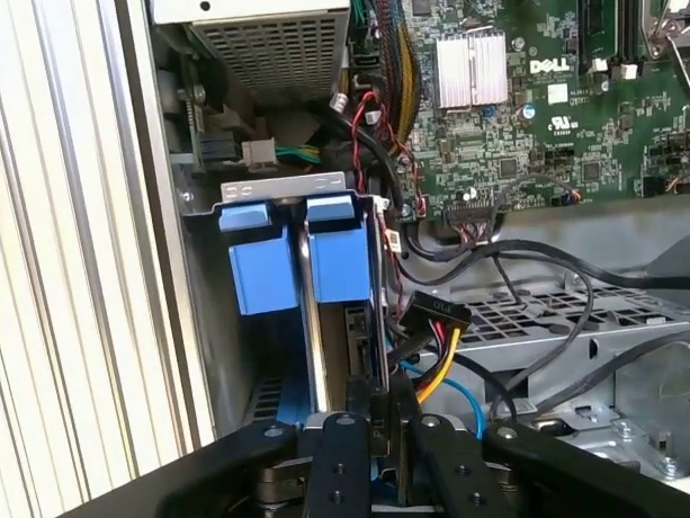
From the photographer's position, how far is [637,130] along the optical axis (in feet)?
0.986

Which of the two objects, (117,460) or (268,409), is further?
(117,460)

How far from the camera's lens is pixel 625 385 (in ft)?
0.754

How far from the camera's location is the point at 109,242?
31.8cm

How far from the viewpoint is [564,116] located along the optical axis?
29.6cm

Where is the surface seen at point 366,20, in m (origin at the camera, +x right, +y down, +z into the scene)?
(0.012, -0.139, 0.260)

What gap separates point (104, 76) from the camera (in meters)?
0.301

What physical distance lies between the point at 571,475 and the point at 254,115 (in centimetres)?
24.2

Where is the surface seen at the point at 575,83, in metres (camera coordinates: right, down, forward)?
(0.152, -0.116, 0.293)

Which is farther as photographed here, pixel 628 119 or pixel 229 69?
pixel 628 119

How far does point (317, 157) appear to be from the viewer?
9.42 inches

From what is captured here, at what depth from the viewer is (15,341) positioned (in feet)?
1.064

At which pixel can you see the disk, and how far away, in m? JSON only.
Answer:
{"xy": [340, 262], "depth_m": 0.165}

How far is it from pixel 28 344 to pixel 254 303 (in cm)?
26.1

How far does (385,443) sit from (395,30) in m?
0.185

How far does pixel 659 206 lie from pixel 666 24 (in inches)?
4.74

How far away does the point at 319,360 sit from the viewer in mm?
176

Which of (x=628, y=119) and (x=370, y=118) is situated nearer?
(x=370, y=118)

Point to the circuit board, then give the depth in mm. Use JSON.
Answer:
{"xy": [514, 116], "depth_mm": 294}
